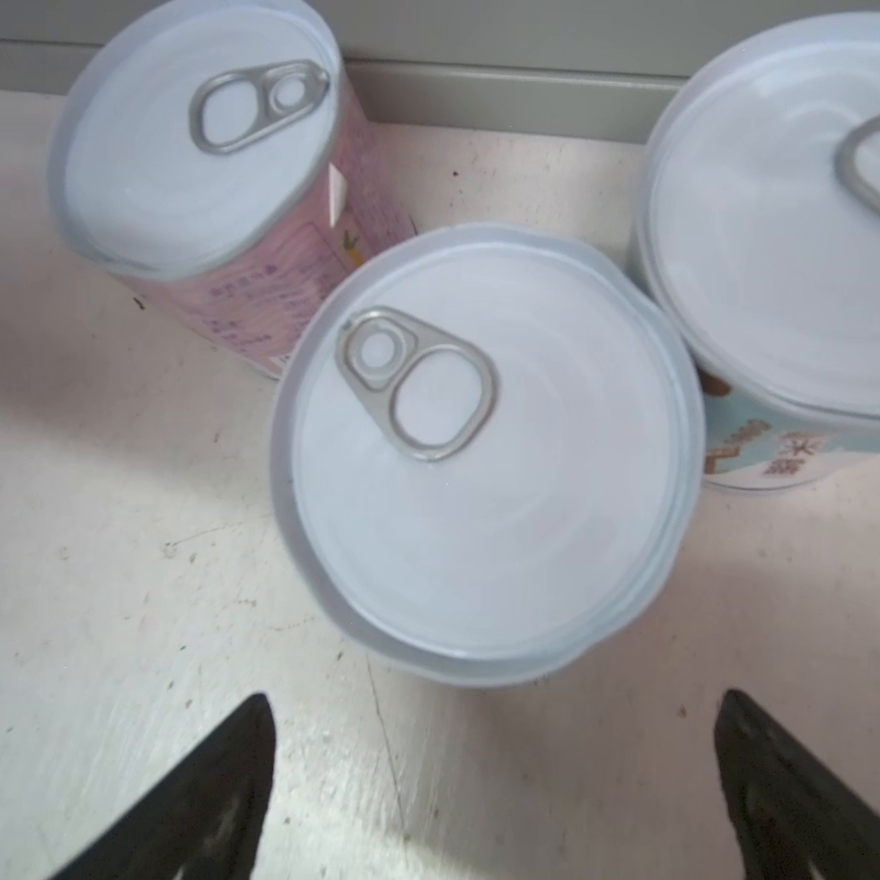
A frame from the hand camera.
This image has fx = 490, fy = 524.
Query: Let's figure out how wide the white-lidded can located at x=488, y=441 is.
Result: ~0.074 m
Query: Which one is closer up, the pink-labelled can located at x=219, y=185 or the white-lidded can located at x=488, y=441?
Result: The white-lidded can
Query: How far is it from the pink-labelled can located at x=219, y=185 over to the white-lidded can located at x=488, y=441?
Result: ~0.082 m
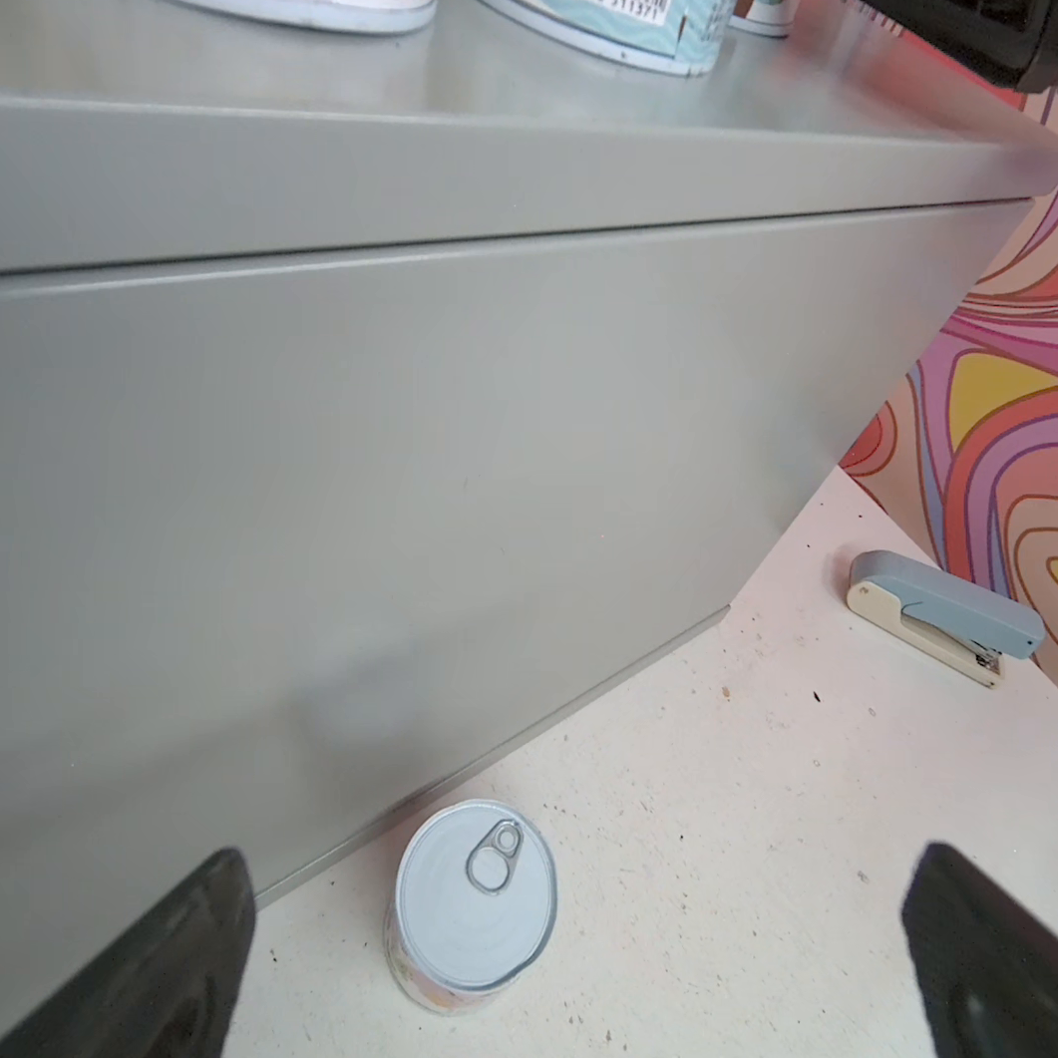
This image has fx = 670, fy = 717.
Query: Let's figure out how wide the stapler is.
Result: ~0.066 m
Query: Which one is closer up, the stapler or the pink-labelled can located at x=476, y=886?
Result: The pink-labelled can
Query: How far is it from the pink-labelled can located at x=476, y=886 over to the stapler located at x=947, y=616?
Result: ~0.442 m
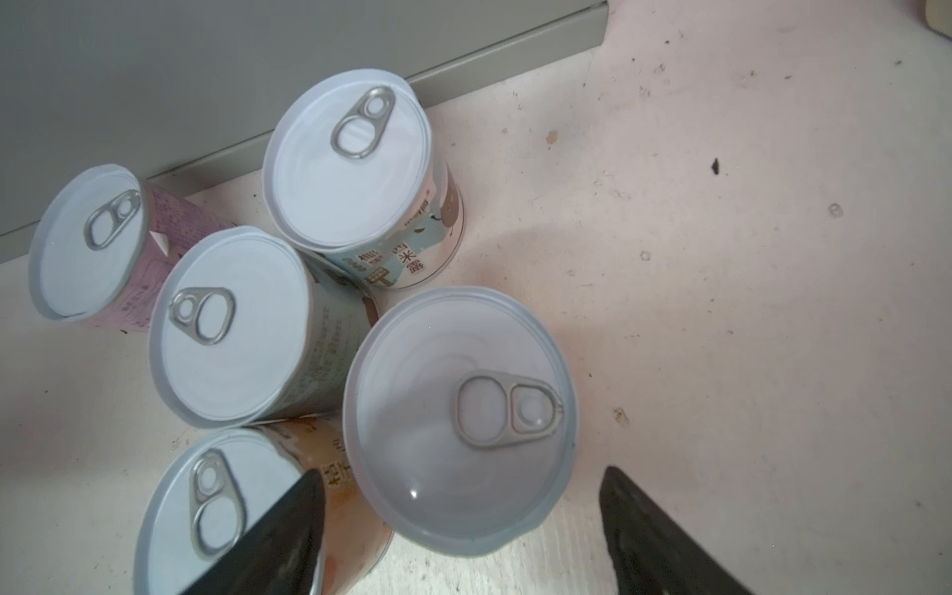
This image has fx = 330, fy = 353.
Query: Let's figure out how wide the white lid located at x=335, y=199 is.
Result: ~0.074 m
Query: Which one is closer up, the white lid located at x=335, y=199 or the pink can?
Result: The white lid
Query: How far is it from the pink can located at x=114, y=236 over to the white lid located at x=335, y=199?
Result: ~0.115 m
